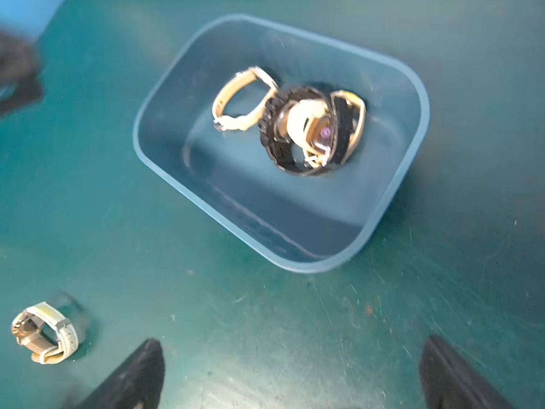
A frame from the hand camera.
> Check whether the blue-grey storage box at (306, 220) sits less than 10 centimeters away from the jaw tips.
no
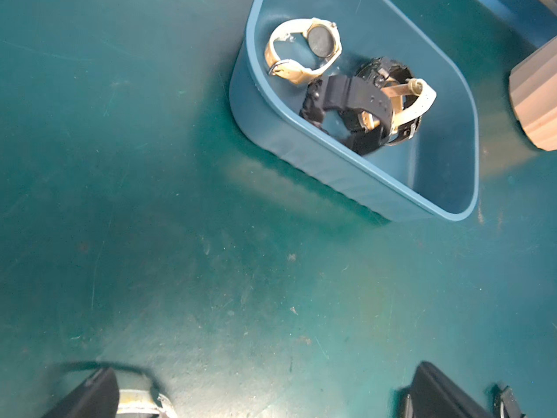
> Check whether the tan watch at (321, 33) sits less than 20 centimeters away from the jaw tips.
no
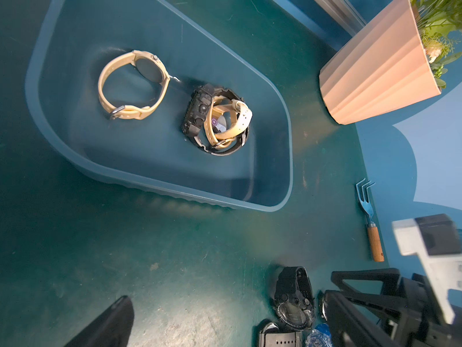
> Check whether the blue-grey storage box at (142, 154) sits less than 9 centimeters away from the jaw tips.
no
